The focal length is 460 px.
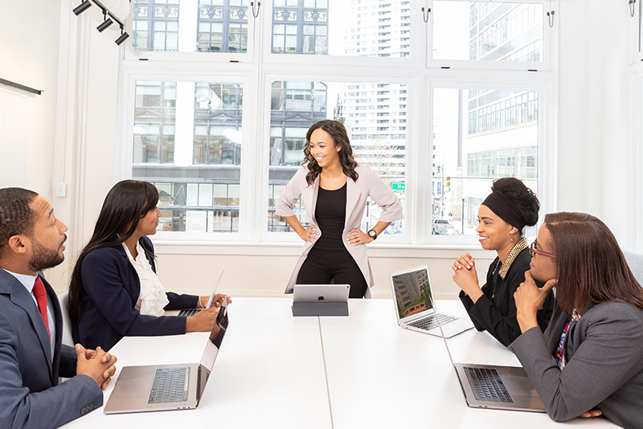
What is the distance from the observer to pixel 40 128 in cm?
341

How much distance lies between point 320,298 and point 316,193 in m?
0.84

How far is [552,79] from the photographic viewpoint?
3.92 m

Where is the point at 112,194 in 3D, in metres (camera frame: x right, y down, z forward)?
(-0.86, -0.08, 1.90)

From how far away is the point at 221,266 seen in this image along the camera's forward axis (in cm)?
374

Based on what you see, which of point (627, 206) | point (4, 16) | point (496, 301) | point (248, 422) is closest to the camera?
point (248, 422)

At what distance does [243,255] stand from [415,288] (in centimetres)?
203

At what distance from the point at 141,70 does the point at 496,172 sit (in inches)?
122

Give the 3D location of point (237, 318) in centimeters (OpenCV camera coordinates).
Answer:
(-36, 45, 199)

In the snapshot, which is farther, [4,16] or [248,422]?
[4,16]

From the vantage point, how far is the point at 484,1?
3.96m

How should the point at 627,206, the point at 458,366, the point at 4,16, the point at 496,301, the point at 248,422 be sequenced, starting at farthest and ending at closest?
the point at 627,206 → the point at 4,16 → the point at 496,301 → the point at 458,366 → the point at 248,422

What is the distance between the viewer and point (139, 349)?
161 cm

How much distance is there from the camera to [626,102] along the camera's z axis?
3479 millimetres

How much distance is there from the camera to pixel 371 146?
3.92 meters

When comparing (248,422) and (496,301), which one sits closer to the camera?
(248,422)

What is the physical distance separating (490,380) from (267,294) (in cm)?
258

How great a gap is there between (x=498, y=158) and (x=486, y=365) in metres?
2.84

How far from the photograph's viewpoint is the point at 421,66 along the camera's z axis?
3893 mm

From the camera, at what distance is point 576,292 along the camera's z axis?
1.26 meters

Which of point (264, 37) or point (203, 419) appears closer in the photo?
point (203, 419)

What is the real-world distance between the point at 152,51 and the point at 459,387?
141 inches

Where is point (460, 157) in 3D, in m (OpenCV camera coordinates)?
(1.19, -0.49, 3.96)
